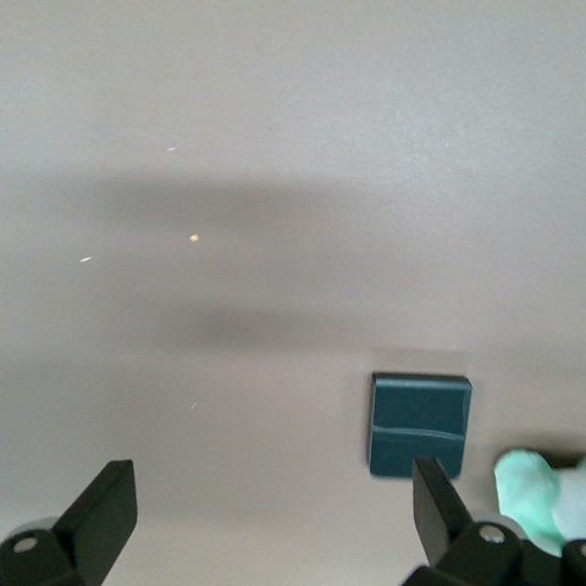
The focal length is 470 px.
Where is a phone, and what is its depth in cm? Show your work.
Location: (420, 424)
Edges: (369, 424), (467, 427)
Span in pixels = sqrt((467 - 369)^2 + (427 - 424)^2) = 98 px
Real span: about 7.2 cm
Depth = focal length * real span / span in pixels = 470 * 7.2 / 98 = 34.5 cm
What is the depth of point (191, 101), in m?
0.306
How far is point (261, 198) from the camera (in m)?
0.319
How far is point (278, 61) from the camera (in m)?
0.297
